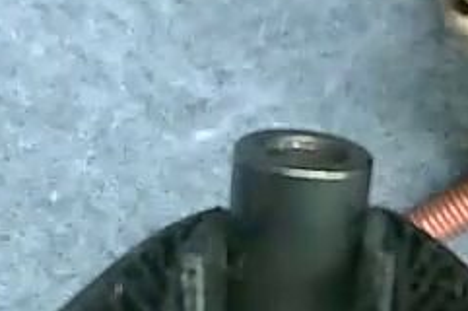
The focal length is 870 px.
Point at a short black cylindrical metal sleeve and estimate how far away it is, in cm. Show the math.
Pixel: (301, 183)
Edges: (229, 272), (353, 281)
Span in the image = √((353 − 229)² + (281 − 272)²) = 124 px
True span ≈ 1.6 cm
Distance = focal length × true span ÷ span in the image = 870 × 1.6 ÷ 124 = 11.2 cm
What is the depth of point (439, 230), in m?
0.171
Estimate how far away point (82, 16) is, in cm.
17.1
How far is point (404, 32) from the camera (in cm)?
16.9
